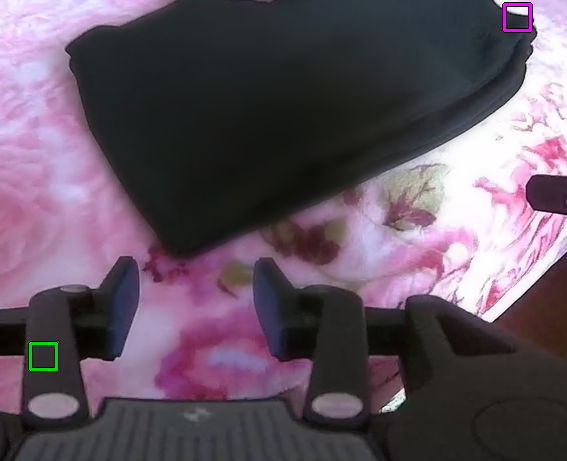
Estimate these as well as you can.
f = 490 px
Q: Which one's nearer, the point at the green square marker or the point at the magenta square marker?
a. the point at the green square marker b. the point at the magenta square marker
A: a
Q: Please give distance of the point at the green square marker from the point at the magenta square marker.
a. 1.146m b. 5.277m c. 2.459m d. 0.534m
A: d
